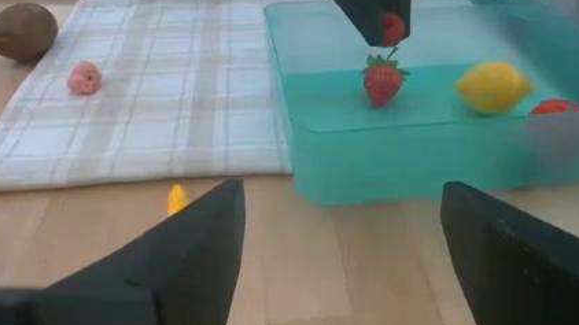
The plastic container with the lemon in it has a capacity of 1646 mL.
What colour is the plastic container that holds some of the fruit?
teal green
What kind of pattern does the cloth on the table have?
plaid, crossing stripes
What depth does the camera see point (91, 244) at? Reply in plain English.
The camera is 27.7 centimeters from point (91, 244).
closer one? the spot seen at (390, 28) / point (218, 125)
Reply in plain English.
The spot seen at (390, 28).
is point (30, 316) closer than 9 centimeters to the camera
yes
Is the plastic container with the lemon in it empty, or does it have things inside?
it has things inside
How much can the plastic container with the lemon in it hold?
The plastic container can hold 1646 mL.
